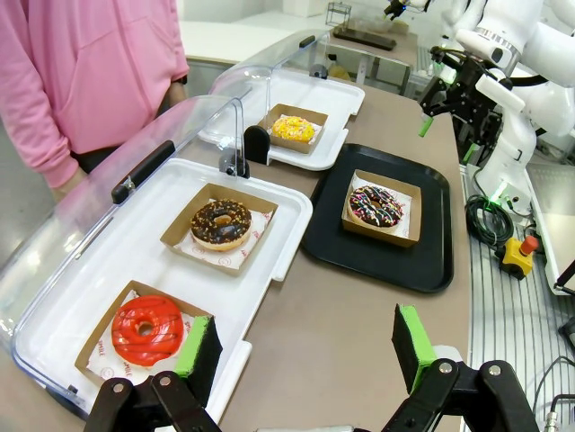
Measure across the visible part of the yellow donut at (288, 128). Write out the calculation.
True size ~ 8.8 cm
Opposite edges: (273, 125), (313, 131)
Apparent size = sqrt((313 - 273)**2 + (131 - 125)**2) = 40 px
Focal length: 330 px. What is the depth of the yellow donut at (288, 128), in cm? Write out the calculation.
Distance from the camera = focal length * true size / apparent size = 330 * 8.8 / 40 = 72.6 cm
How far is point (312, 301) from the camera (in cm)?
44.2
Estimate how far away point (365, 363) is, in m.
0.383
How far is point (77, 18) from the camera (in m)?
0.410
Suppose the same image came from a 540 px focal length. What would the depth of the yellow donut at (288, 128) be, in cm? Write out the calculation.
Distance from the camera = focal length * true size / apparent size = 540 * 8.8 / 40 = 118.8 cm
